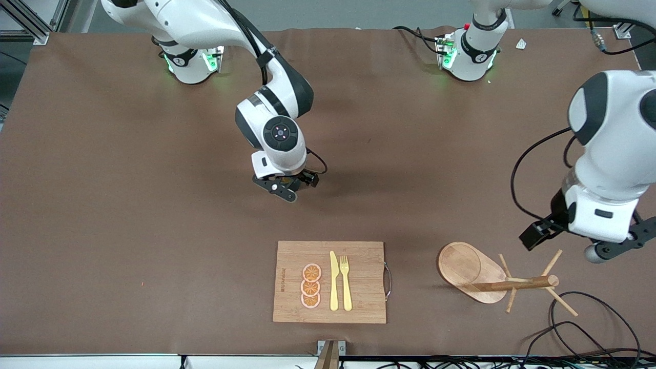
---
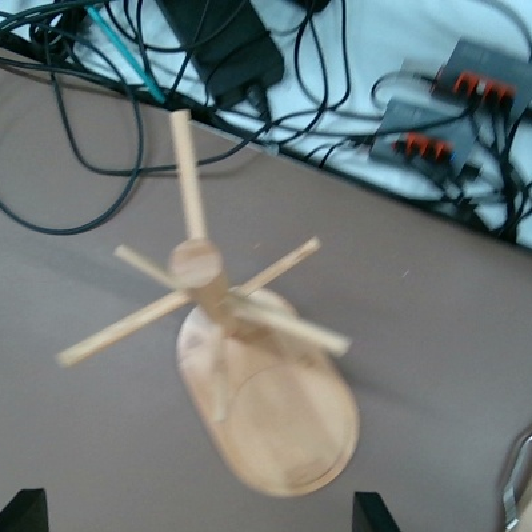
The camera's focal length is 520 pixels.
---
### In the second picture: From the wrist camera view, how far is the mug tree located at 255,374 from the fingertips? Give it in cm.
around 35.6 centimeters

